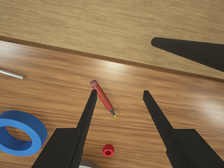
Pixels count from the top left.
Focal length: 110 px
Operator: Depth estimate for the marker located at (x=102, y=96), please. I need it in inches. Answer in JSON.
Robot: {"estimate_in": 8.0}
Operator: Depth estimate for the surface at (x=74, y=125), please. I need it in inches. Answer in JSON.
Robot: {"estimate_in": 10.0}
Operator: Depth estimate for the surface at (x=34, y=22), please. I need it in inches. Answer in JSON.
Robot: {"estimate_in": 39.1}
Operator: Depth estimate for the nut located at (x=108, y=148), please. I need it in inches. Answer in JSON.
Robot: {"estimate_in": 10.6}
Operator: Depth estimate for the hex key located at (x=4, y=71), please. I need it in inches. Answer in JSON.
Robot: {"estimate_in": 7.7}
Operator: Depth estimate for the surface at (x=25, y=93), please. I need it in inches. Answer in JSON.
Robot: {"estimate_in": 8.7}
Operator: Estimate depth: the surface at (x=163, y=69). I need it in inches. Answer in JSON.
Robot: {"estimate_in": 7.8}
